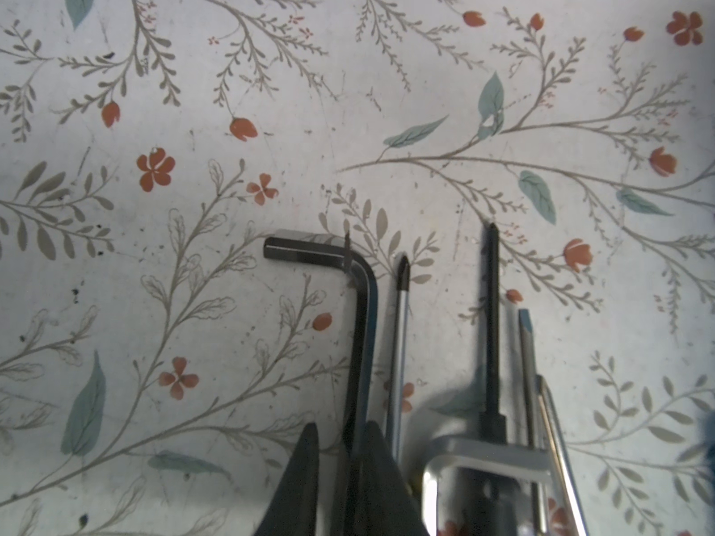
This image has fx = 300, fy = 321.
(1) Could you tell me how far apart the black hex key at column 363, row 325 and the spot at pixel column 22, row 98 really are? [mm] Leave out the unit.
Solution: 171
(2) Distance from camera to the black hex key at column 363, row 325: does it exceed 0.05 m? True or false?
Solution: True.
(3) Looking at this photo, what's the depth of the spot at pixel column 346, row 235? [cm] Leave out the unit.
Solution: 12.1
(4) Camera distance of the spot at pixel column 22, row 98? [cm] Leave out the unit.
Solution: 12.0
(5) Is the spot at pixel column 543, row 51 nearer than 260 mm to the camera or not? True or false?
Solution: True.
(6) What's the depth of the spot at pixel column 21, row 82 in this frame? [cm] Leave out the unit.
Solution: 12.1
